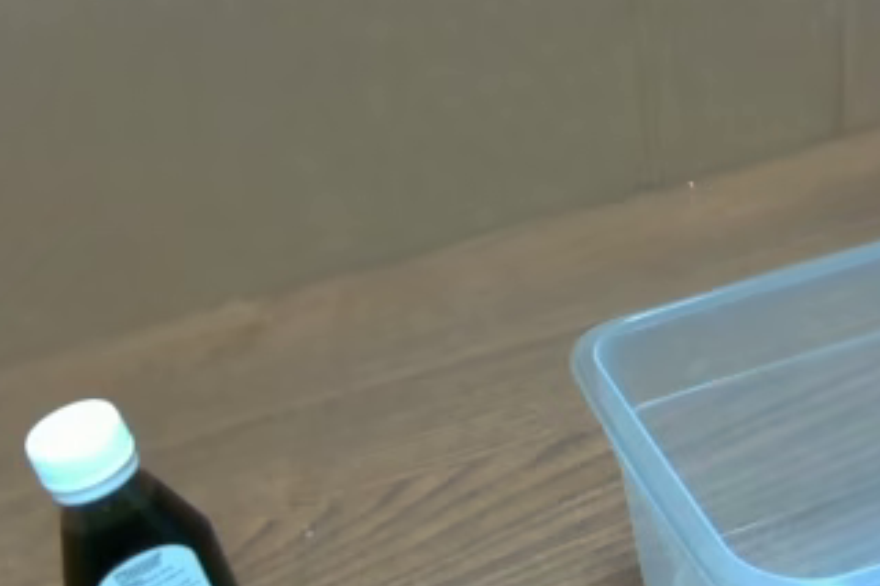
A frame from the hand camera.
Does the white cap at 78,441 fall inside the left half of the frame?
yes
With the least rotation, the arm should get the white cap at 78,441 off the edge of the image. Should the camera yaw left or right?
right
